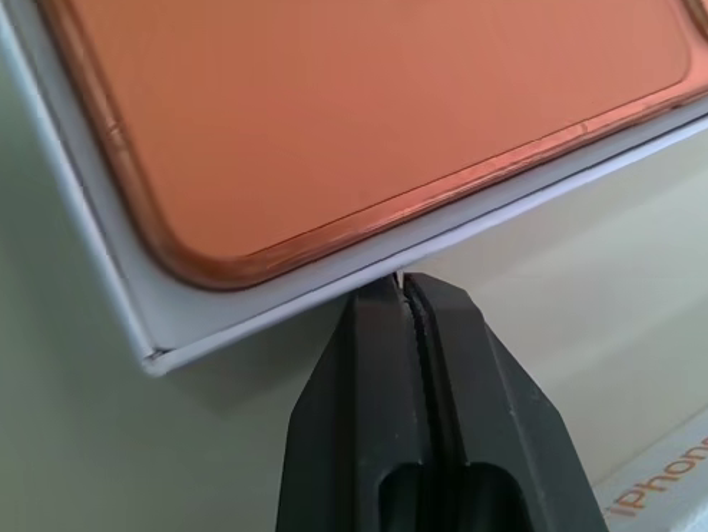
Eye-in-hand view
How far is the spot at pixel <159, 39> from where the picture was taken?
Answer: 8 centimeters
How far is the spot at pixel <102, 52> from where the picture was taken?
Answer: 8 centimeters
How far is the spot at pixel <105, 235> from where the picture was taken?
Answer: 8 centimeters
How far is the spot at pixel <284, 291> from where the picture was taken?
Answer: 8 centimeters
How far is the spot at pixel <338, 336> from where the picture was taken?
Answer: 8 centimeters
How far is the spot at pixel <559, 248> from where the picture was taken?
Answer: 12 centimeters
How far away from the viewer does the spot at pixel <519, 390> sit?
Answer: 7 centimeters
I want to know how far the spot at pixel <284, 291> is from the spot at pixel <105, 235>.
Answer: 3 centimeters
